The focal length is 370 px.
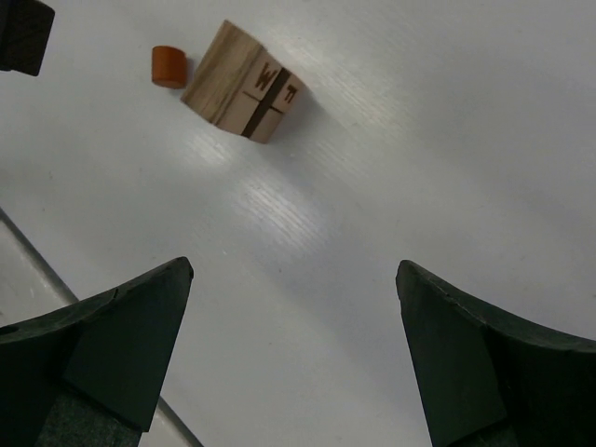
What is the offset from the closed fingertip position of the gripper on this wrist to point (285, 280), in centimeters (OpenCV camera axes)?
(-1.2, 3.4, 17.4)

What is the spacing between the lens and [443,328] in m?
0.098

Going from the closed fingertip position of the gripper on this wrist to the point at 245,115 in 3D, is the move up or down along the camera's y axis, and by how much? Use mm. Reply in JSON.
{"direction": "up", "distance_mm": 95}

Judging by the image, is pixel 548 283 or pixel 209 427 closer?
pixel 548 283

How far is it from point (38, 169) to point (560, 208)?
511mm

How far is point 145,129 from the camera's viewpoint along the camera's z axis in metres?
0.361

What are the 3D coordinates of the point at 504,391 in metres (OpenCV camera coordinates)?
(0.037, 0.032, 0.068)

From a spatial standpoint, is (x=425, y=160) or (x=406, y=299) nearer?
(x=406, y=299)

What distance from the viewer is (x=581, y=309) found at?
25.1 cm

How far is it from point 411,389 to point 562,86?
250mm

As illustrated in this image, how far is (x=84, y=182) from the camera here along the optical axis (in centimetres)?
39.1

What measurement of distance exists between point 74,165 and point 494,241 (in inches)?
16.48

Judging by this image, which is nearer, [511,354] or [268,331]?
[511,354]

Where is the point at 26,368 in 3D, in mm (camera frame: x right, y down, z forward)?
(-49, 26, 64)

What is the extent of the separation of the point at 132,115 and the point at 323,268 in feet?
0.803

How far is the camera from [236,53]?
0.226 metres

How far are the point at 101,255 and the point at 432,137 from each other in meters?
0.350

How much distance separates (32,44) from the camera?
0.154 meters

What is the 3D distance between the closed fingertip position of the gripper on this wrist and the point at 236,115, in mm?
146

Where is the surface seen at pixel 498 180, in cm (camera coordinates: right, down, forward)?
(14.0, -3.0, 26.3)

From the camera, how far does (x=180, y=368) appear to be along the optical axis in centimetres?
36.6

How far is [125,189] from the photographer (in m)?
0.374

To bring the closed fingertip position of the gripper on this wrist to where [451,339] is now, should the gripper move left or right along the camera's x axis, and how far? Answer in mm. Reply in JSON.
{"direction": "right", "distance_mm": 42}

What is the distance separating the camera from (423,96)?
0.276m

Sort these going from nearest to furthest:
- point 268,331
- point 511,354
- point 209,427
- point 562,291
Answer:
1. point 511,354
2. point 562,291
3. point 268,331
4. point 209,427

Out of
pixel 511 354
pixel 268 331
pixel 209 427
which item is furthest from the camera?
pixel 209 427

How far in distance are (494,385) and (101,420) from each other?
89mm
